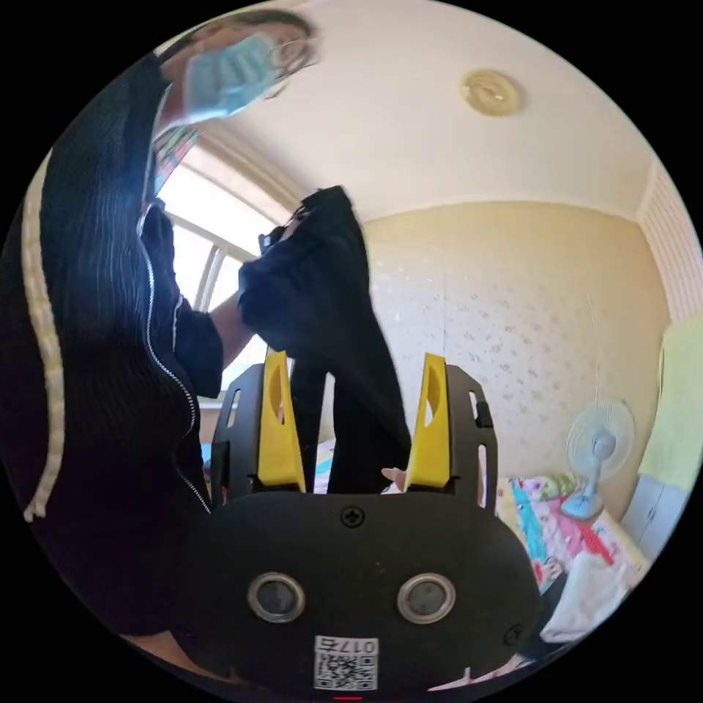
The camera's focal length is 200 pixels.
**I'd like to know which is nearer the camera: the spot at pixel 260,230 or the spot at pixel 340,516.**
spot at pixel 340,516

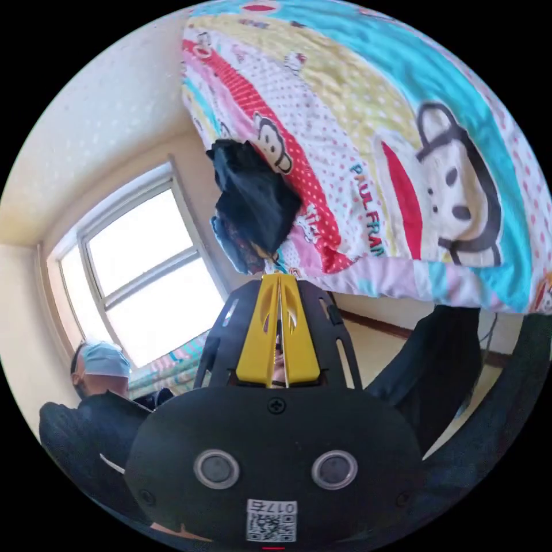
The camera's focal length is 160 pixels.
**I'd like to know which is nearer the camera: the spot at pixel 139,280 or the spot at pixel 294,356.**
spot at pixel 294,356

